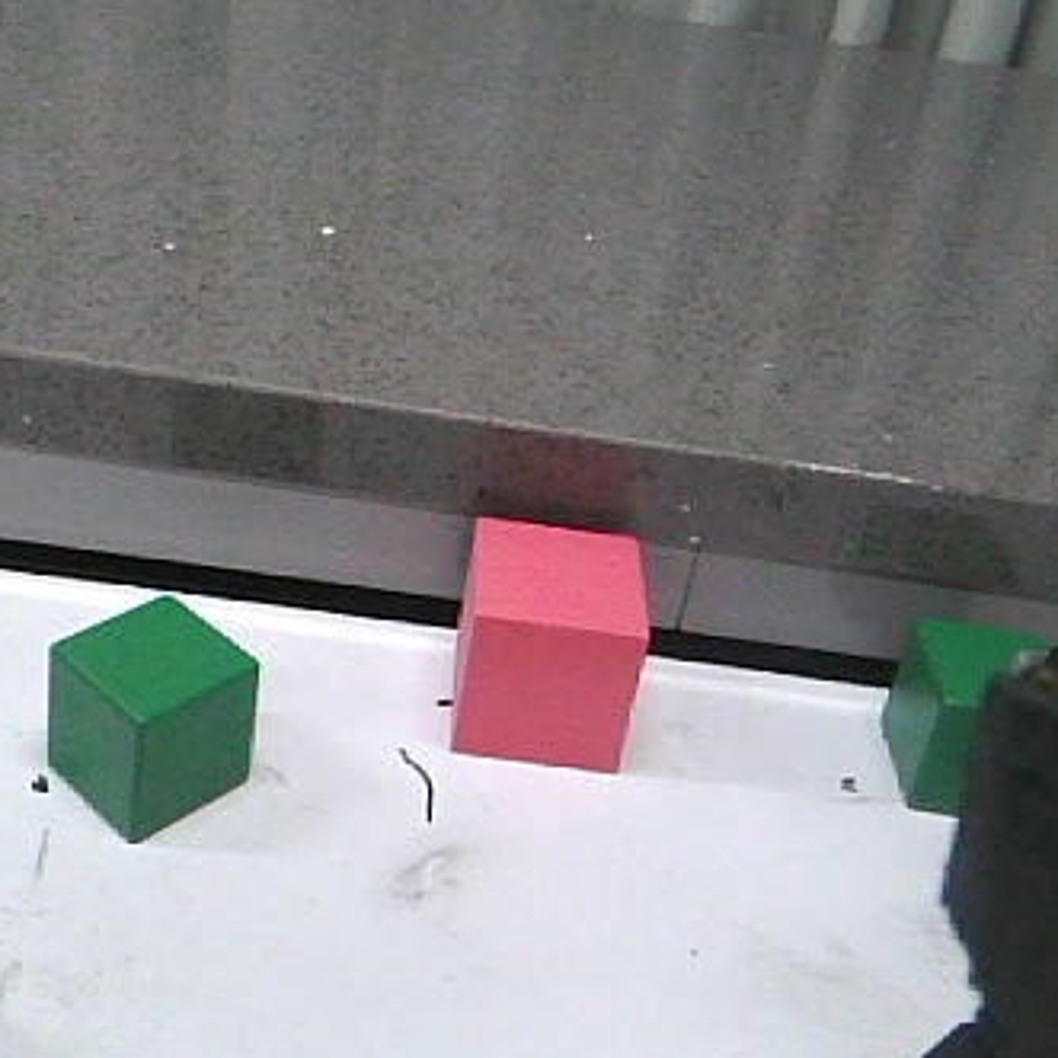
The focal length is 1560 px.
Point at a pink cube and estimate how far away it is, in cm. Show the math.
Pixel: (554, 621)
Opposite edges: (537, 762), (568, 527)
Apparent span = √((568 - 537)² + (762 - 527)²) = 237 px
Real span ≈ 8.3 cm
Depth = focal length · real span / apparent span = 1560 · 8.3 / 237 = 54.6 cm
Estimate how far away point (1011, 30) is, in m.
1.144
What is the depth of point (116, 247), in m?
0.652
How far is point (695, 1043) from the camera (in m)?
0.452
